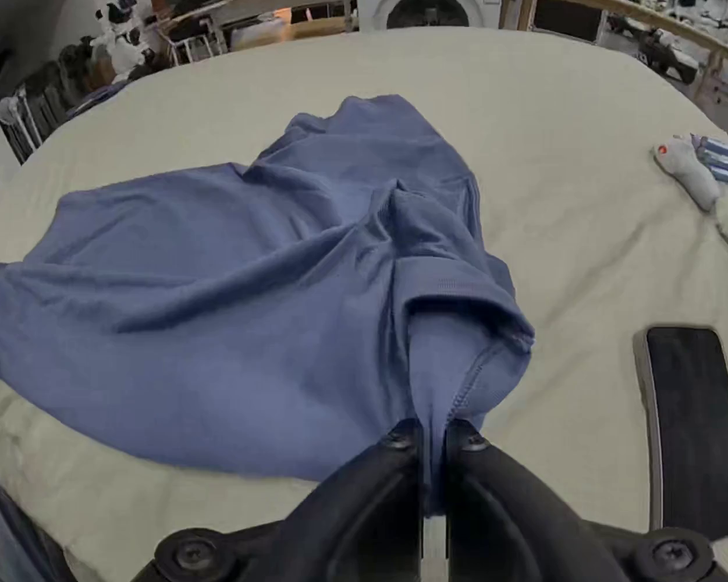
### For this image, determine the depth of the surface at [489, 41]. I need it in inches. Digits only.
23.7

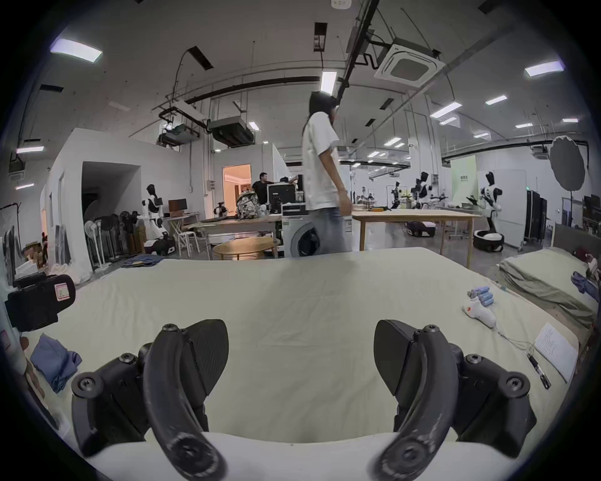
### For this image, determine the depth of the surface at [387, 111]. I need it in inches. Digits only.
246.8

